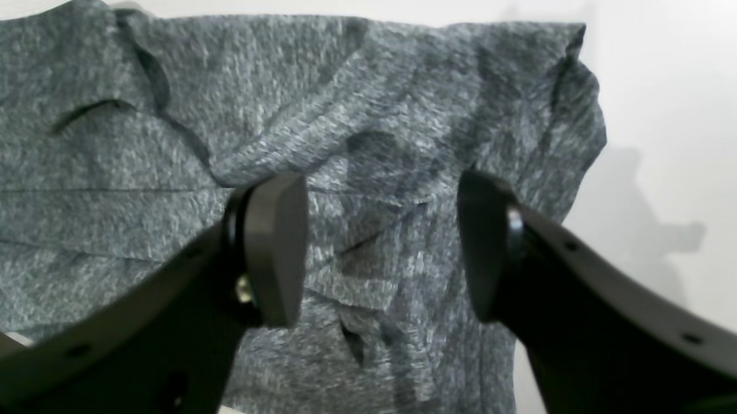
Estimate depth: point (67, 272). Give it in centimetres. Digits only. 20.2
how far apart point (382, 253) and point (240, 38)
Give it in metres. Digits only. 0.121
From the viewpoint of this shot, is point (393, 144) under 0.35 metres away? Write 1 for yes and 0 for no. 1
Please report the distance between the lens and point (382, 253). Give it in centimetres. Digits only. 16.8
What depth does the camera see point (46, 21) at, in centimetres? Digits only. 19.1
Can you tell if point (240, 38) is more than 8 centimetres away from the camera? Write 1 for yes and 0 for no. 1
